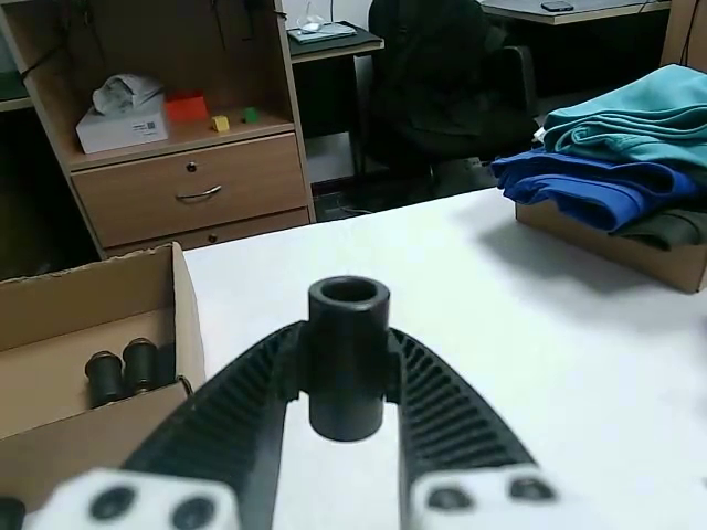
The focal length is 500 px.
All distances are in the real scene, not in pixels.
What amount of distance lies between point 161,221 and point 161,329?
30.40 inches

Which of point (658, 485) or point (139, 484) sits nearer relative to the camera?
point (139, 484)

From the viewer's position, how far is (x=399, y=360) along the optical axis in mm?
121

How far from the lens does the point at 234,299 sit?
14.43 inches

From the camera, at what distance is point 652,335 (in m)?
0.29

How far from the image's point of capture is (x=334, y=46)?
1293mm

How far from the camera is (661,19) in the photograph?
143.1 cm

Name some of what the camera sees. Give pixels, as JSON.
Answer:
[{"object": "upright black cylindrical sleeve", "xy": [348, 305]}]

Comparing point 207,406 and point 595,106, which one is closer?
point 207,406

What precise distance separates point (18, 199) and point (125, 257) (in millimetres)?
1106

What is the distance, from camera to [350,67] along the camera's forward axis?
1498 mm

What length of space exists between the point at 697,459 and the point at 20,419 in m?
0.35

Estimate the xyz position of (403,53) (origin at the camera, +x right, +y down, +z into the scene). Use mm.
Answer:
(160, -604, 1467)

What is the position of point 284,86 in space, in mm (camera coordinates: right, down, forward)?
(-133, -356, 1030)

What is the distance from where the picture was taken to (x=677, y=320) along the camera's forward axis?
0.965 feet

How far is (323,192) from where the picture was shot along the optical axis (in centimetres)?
178.4

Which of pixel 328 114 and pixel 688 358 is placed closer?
pixel 688 358

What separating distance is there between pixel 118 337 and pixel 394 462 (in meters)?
0.21
